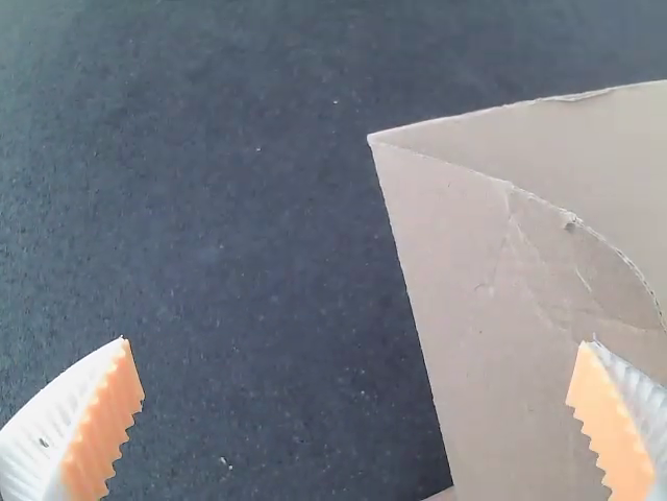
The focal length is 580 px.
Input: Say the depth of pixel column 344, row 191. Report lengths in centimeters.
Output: Looks like 32.8 cm.
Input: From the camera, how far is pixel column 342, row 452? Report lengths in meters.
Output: It's about 0.265 m away.
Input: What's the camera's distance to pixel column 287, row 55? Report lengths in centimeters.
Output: About 36.9 cm.
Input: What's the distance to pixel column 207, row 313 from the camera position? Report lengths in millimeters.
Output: Approximately 283 mm.
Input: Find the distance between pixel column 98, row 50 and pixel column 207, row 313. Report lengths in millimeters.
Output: Looks like 220 mm.
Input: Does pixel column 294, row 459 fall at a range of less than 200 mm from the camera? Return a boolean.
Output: False
